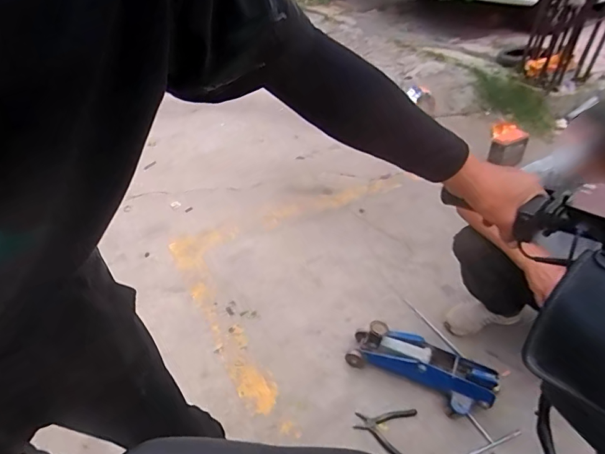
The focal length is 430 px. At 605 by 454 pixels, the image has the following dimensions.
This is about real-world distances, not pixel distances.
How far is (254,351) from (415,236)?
916 mm

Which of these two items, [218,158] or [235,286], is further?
[218,158]

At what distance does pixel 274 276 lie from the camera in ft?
5.653

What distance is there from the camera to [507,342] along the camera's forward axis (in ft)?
5.050

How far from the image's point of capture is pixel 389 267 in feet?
5.825

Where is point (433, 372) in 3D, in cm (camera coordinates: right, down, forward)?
(36.9, 42.3, 132.8)

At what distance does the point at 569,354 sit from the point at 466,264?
2.922ft

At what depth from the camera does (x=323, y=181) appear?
224.7cm

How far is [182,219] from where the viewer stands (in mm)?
1972

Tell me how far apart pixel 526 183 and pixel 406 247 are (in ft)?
4.464

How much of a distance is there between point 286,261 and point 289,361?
484 millimetres

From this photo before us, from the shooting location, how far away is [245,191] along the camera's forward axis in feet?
7.181

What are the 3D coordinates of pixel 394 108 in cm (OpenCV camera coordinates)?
(9.9, -13.2, 49.6)

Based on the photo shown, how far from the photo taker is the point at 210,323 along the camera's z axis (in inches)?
59.06

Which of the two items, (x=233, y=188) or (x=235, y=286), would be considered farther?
(x=233, y=188)

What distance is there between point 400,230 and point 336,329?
2.102ft

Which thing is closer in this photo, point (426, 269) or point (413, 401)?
point (413, 401)

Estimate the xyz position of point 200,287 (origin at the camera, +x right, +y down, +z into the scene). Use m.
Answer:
(-0.398, 0.233, 1.627)

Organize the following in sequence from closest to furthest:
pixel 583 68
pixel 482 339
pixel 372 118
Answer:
1. pixel 372 118
2. pixel 482 339
3. pixel 583 68

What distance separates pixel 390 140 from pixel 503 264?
92.4cm

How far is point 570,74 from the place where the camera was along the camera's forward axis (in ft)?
8.177

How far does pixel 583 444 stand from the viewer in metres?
1.178

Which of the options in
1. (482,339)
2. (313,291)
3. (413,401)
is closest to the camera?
(413,401)
